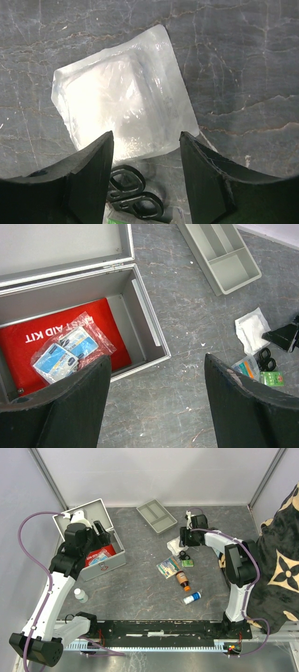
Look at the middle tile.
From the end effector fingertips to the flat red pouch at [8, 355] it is 30.0 centimeters.
